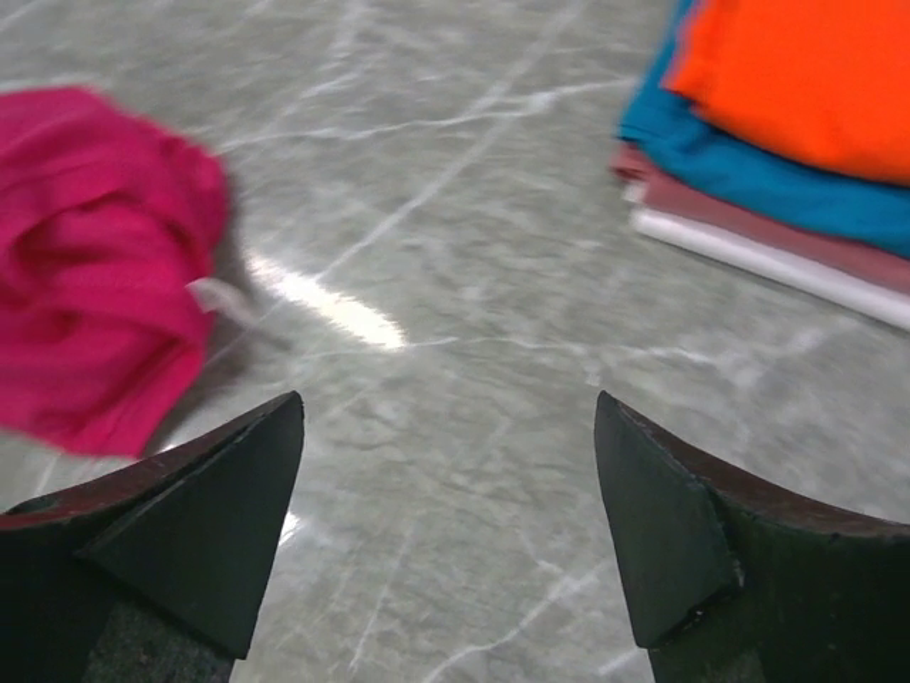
### distance from fingertips to the cloth at pixel <115, 207>?
9.5 in

